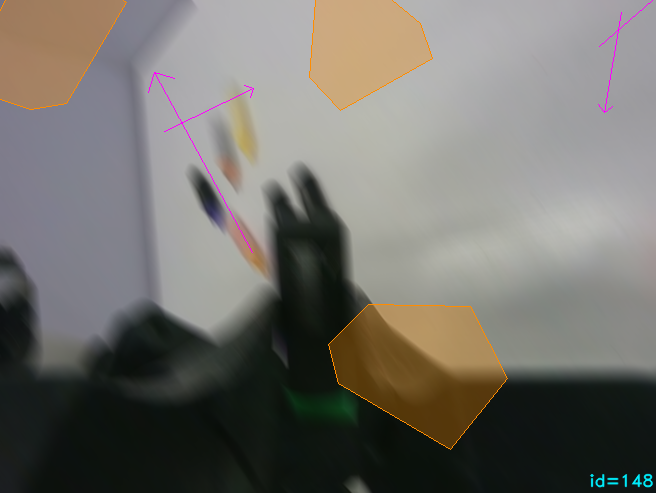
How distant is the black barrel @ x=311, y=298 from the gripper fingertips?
0.5 in in a straight line.
